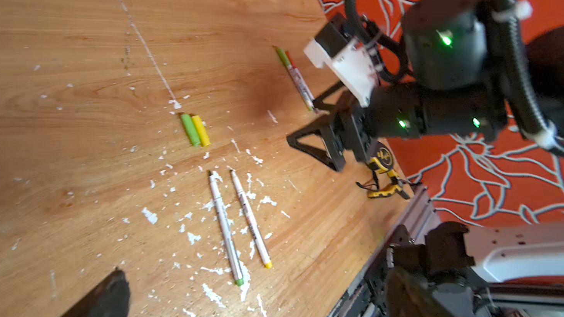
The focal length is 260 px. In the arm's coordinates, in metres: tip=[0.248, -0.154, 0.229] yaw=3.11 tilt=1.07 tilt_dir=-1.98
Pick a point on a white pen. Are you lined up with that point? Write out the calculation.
White pen: pixel (235, 179)
Going straight down, the gripper lands at: (123, 285)
Gap right in the picture ≈ 0.120 m
Gap up in the picture ≈ 0.121 m
Picture right, in the arm's axes = (cos(yaw), sin(yaw)) = (cos(3.11), sin(3.11)) = (-1.000, 0.032)
Picture up, in the arm's axes = (-sin(yaw), cos(yaw)) = (-0.032, -1.000)
Move = gap right * picture right + gap up * picture up = 0.120 * (-1.000, 0.032) + 0.121 * (-0.032, -1.000) = (-0.124, -0.117) m
Goal = tip + move = (0.248, -0.154) + (-0.124, -0.117) = (0.124, -0.271) m
Length of the move = sqrt((-0.124)^2 + (-0.117)^2) = 0.170 m
Lined up (within 0.02 m)? 0.170 >= 0.02, so no
